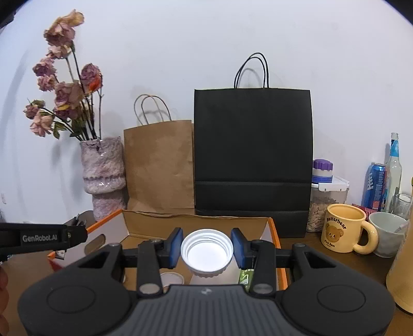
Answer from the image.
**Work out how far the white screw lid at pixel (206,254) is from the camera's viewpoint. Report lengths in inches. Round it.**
5 inches.

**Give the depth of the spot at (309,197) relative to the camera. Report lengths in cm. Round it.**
37 centimeters.

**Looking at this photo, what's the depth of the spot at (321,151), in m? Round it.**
0.47 meters.

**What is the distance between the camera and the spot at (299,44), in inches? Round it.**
17 inches.

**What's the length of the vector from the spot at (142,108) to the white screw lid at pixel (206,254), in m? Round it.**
0.51 meters.

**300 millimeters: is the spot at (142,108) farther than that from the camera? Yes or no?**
Yes.

